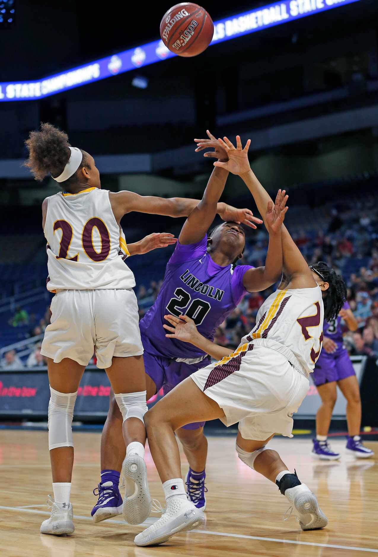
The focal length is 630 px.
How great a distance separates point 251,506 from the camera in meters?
4.57

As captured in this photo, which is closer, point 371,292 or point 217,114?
point 371,292

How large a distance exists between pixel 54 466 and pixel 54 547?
1.72 ft

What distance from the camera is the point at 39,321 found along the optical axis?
21.5 metres

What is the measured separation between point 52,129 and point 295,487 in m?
2.51

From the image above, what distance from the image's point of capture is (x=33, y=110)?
2502 centimetres

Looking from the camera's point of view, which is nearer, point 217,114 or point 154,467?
point 154,467

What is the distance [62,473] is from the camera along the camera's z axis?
3.60 metres

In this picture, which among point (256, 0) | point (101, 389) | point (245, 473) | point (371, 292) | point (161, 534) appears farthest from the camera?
point (256, 0)

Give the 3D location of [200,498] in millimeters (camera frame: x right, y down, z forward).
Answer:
(82, 1551, 4434)

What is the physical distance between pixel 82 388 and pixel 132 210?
8.66 metres

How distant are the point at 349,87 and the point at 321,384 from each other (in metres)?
13.9

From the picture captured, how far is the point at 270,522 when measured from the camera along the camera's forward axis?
3.97 m

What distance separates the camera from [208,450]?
28.0 feet

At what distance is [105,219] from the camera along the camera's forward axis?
3721 mm

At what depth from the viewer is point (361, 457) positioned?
7555 mm

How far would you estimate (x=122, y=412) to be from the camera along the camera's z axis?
3.63m

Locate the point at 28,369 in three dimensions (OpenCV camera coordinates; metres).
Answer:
(-3.21, 1.82, 12.59)

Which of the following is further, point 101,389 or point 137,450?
point 101,389

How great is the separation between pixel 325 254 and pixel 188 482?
1343 centimetres

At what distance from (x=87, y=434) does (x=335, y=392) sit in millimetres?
4688

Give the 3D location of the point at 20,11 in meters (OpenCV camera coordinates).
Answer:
(-6.69, -10.61, 24.97)

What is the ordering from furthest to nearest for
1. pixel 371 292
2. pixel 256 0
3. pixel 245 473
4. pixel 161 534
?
1. pixel 256 0
2. pixel 371 292
3. pixel 245 473
4. pixel 161 534
